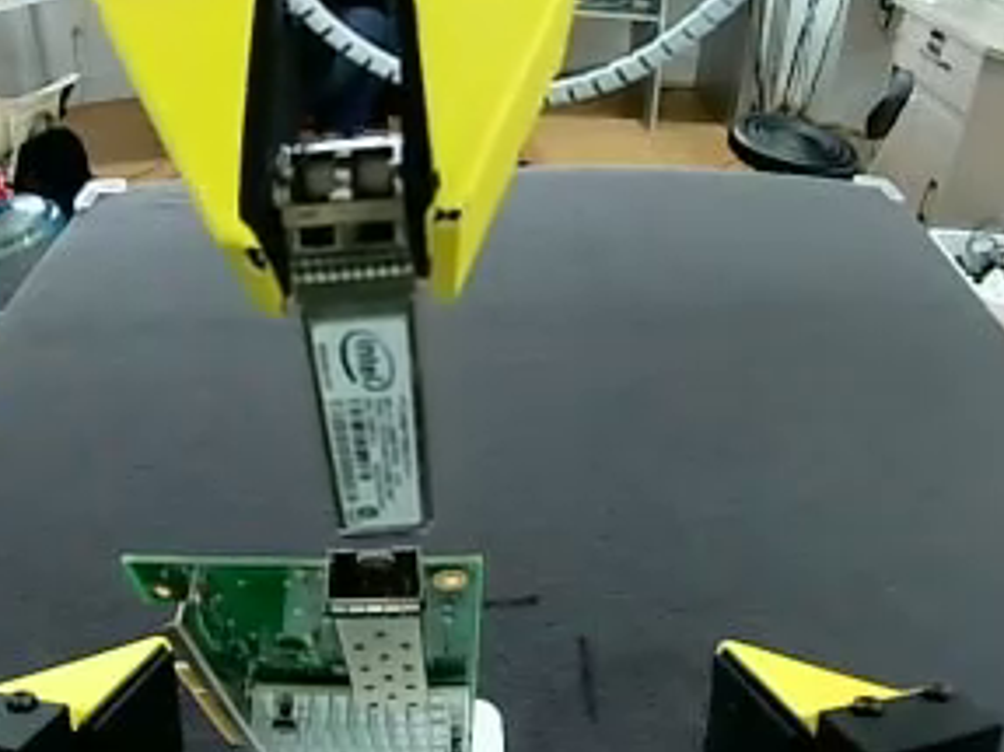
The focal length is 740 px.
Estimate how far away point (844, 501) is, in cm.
31.1
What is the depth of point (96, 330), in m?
0.418
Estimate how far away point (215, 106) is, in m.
0.102
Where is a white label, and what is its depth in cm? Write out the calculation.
Position in the image: (362, 358)
Edge pixels: (326, 427), (413, 420)
Size in the image = √((413 − 326)² + (427 − 420)²) = 87 px
Real size ≈ 1.4 cm
Distance from the camera = focal length × real size ÷ size in the image = 740 × 1.4 ÷ 87 = 11.9 cm
